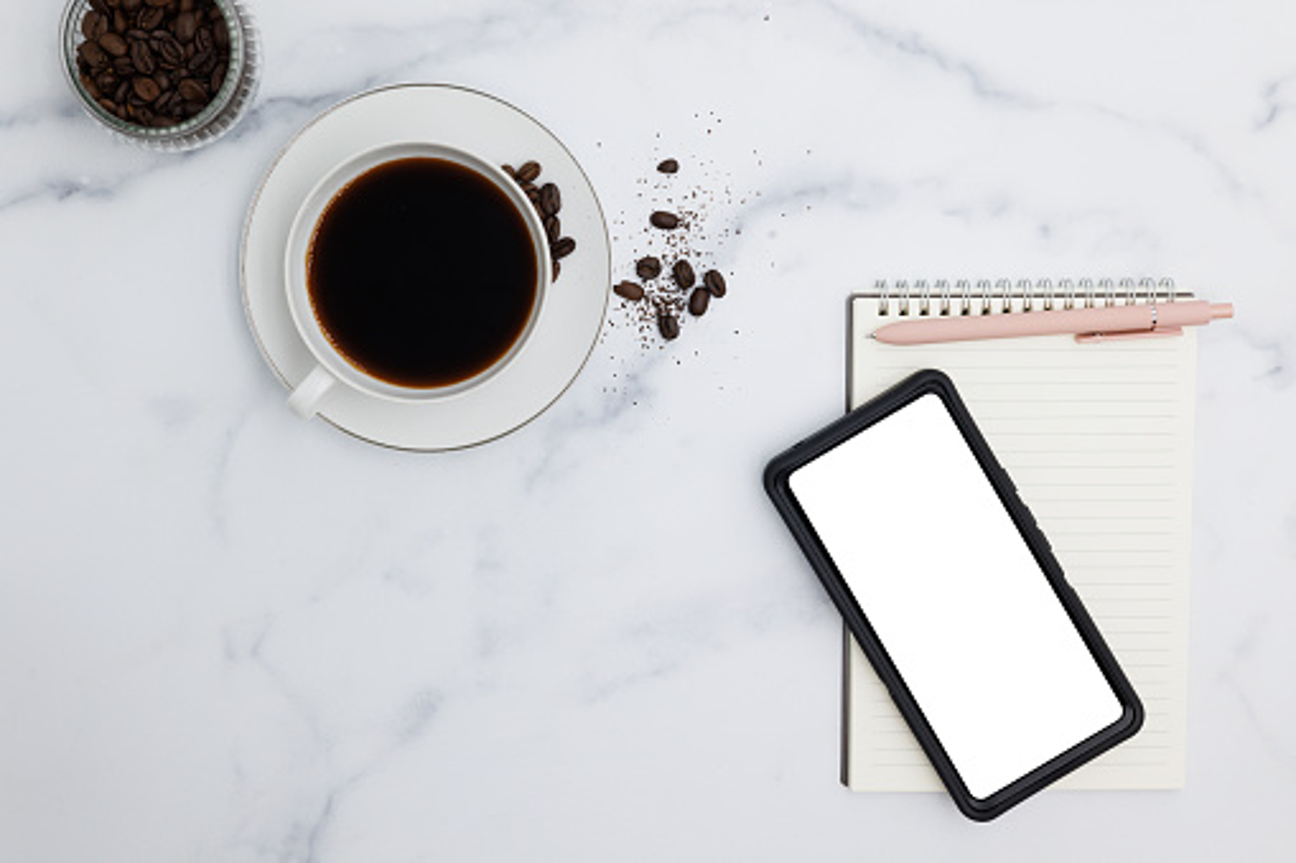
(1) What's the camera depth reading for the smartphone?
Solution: The z-distance from the camera to the smartphone is 71.1 centimeters.
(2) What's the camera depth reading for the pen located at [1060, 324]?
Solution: The z-distance from the camera to the pen located at [1060, 324] is 71.2 centimeters.
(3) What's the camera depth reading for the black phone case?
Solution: The z-distance from the camera to the black phone case is 71.0 centimeters.
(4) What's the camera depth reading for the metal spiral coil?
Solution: The z-distance from the camera to the metal spiral coil is 72.3 centimeters.
